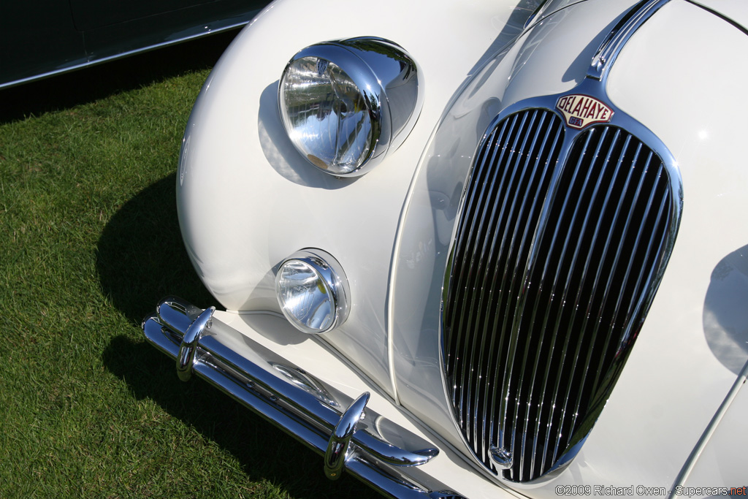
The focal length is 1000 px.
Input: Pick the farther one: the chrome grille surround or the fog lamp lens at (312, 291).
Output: The fog lamp lens.
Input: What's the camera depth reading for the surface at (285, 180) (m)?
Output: 2.03 m.
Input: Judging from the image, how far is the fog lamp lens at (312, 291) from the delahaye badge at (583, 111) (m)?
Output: 0.62 m.
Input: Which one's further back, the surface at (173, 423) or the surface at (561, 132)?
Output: The surface at (173, 423).
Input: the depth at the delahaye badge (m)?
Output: 1.64 m.
